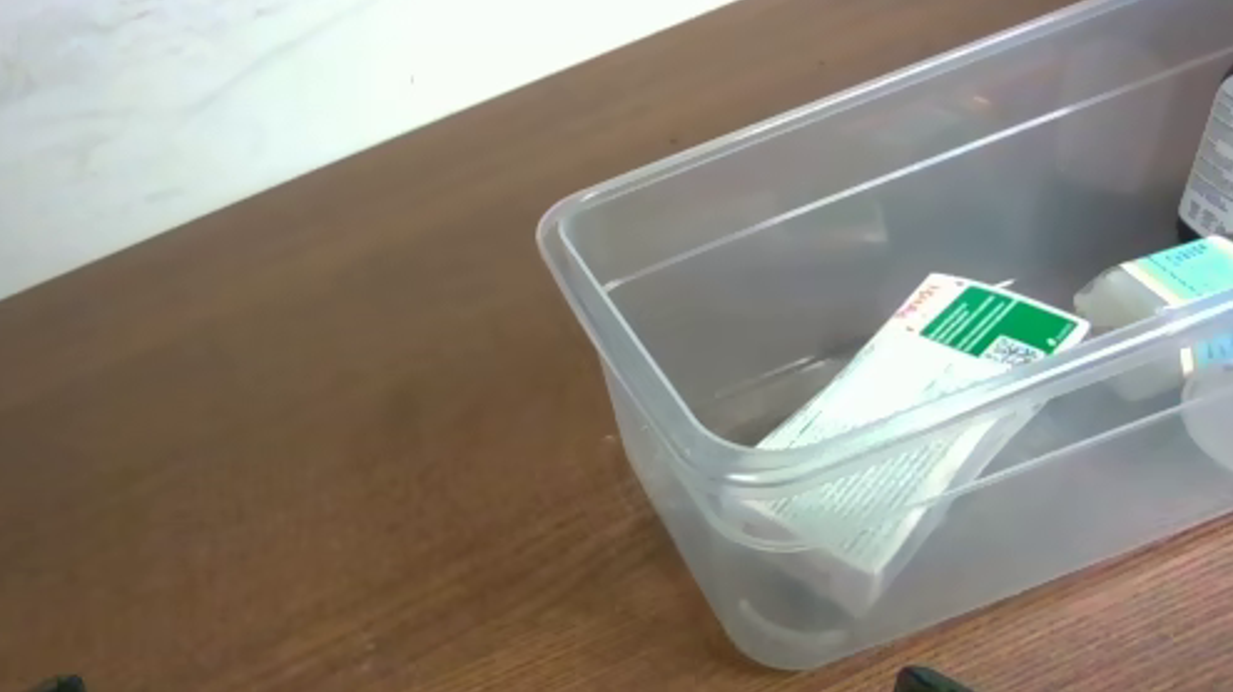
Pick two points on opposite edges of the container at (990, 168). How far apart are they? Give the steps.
Real size ≈ 15.6 cm
Edges: (898, 74), (1083, 565)
Size in pixels = √((1083 − 898)² + (565 − 74)²) = 525 px
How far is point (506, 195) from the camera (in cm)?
47.1
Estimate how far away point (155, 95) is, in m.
0.518
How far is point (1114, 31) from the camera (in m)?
0.259
